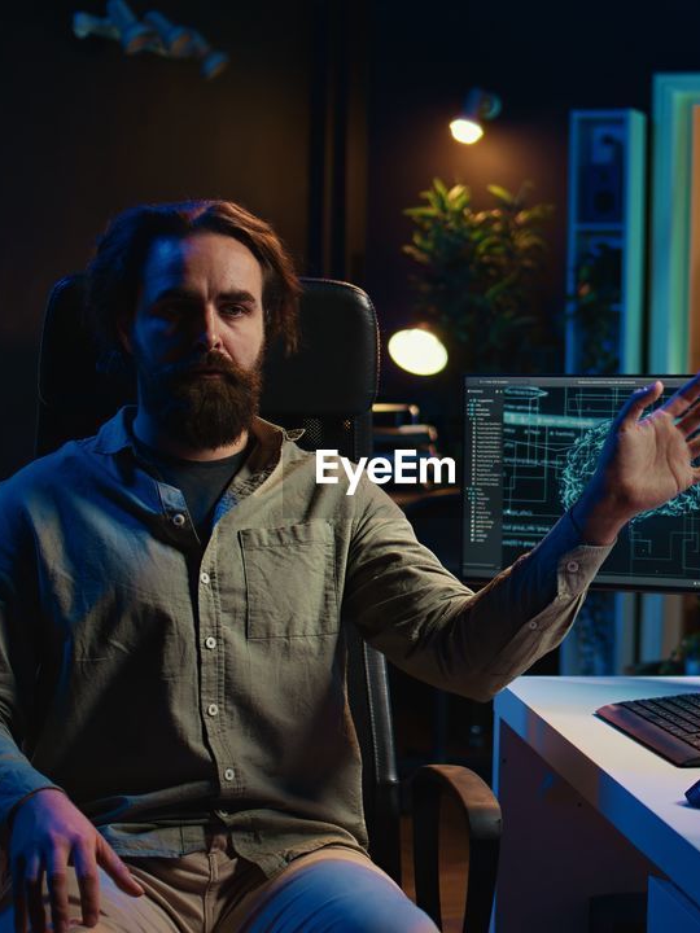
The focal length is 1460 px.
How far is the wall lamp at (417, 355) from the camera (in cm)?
481.6
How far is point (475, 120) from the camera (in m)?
5.289
